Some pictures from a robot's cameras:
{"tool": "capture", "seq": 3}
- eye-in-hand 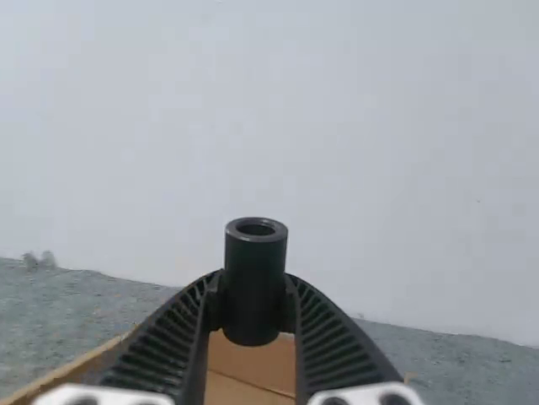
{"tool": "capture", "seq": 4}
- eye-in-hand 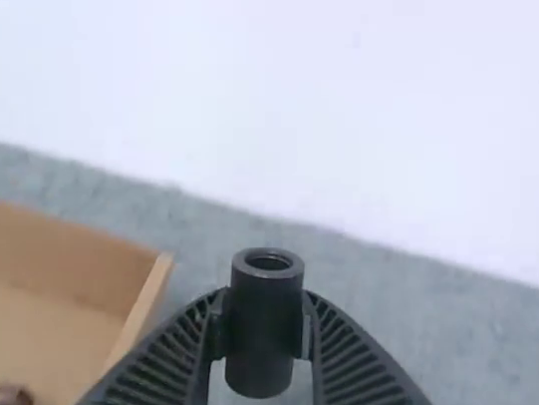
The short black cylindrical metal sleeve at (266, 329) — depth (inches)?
4.4in.

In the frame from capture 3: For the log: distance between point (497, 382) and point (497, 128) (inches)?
10.0in.

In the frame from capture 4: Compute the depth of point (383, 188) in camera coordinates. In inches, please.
12.7in.

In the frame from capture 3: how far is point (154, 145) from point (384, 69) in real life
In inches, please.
11.7in.

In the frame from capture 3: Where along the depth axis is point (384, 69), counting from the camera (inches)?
16.5in.

